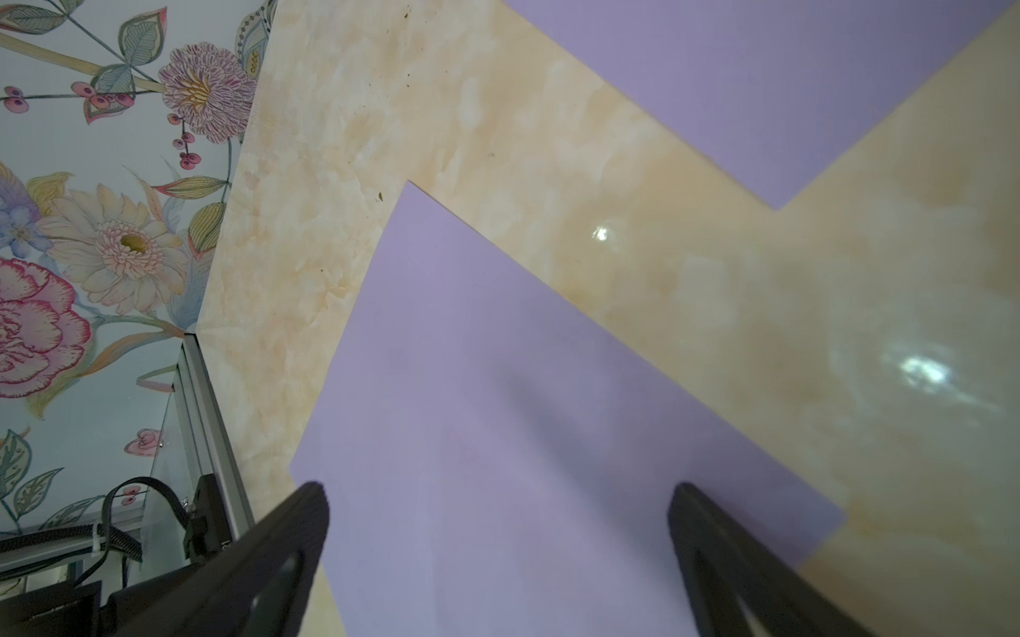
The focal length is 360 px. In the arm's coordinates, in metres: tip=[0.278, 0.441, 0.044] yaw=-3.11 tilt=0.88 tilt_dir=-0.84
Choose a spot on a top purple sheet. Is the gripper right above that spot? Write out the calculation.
Top purple sheet: pixel (773, 80)
Going straight down, the gripper lands at: (558, 483)
Offset right in the image ≈ 0.068 m
Offset up in the image ≈ 0.105 m
Image right, in the arm's axes = (cos(yaw), sin(yaw)) = (cos(-3.11), sin(-3.11)) = (-1.000, -0.032)
Image up, in the arm's axes = (-sin(yaw), cos(yaw)) = (0.032, -1.000)
Move = offset right * image right + offset up * image up = 0.068 * (-1.000, -0.032) + 0.105 * (0.032, -1.000) = (-0.065, -0.107) m
Target = tip + move = (0.278, 0.441) + (-0.065, -0.107) = (0.213, 0.334) m
Distance to move = sqrt((-0.065)^2 + (-0.107)^2) = 0.125 m
Lined up (within 0.02 m)? 0.125 >= 0.02, so no
